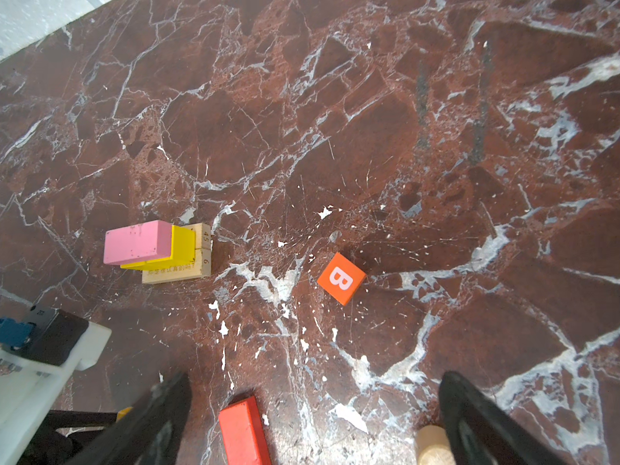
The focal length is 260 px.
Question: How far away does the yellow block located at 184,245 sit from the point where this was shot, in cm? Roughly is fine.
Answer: 25 centimetres.

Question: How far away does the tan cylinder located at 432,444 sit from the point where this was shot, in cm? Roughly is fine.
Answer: 17 centimetres.

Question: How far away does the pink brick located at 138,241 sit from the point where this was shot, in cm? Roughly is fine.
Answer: 23 centimetres.

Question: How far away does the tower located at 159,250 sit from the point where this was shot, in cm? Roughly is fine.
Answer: 22 centimetres.

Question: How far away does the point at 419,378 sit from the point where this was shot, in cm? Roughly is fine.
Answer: 20 centimetres.

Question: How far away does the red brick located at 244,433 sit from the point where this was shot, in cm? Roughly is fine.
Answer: 21 centimetres.

